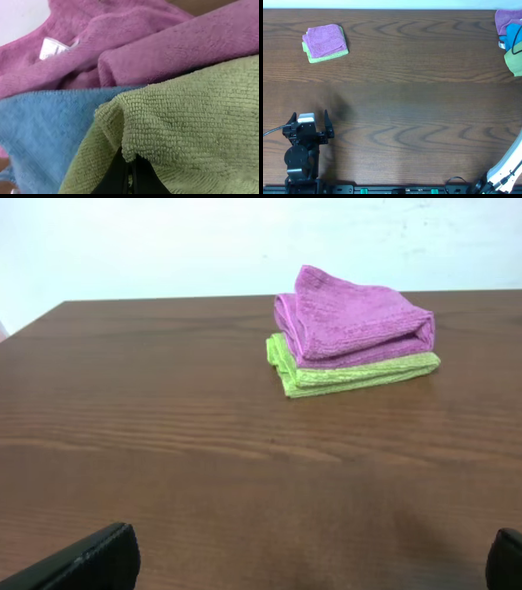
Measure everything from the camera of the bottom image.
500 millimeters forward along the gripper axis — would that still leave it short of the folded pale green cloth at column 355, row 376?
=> no
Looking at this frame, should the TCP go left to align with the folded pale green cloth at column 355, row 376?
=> no
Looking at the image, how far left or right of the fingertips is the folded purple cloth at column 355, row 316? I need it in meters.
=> 0.045 meters to the right
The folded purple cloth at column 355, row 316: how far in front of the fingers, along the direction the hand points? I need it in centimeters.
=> approximately 31.0 centimeters
